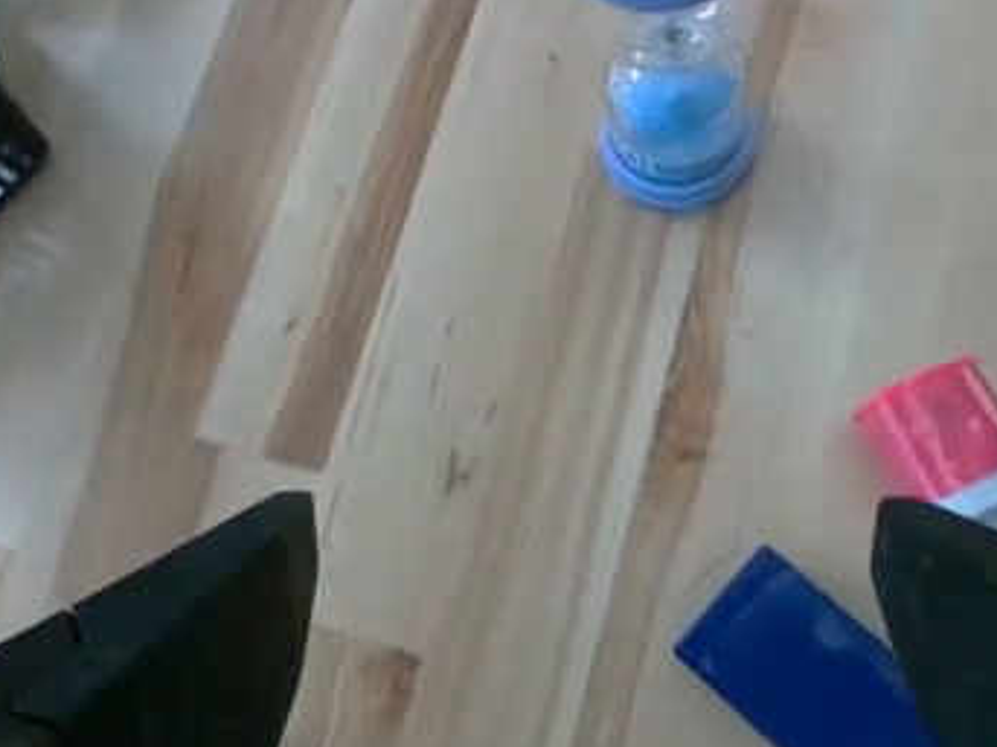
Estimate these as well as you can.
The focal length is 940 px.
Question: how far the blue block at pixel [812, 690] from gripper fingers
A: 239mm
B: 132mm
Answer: B

